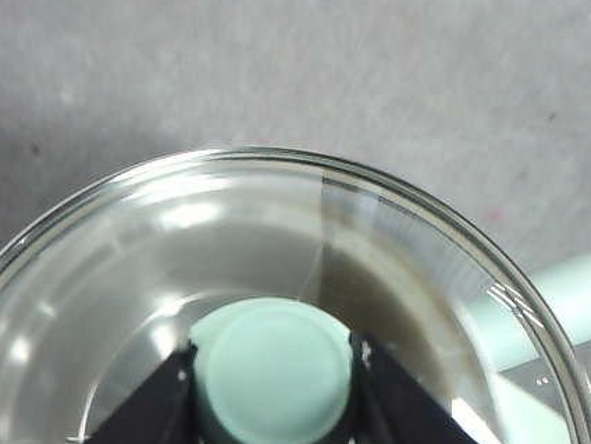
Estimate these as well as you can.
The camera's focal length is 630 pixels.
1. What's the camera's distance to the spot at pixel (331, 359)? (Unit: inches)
4.4 in from the camera.
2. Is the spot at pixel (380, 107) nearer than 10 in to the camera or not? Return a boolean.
False
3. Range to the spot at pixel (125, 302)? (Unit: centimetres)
It's about 18.2 cm away.
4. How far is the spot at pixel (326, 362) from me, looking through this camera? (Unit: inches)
Maybe 4.3 in.
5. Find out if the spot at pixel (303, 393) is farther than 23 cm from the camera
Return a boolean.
False
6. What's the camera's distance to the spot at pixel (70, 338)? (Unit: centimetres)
The camera is 17.1 cm from the spot at pixel (70, 338).
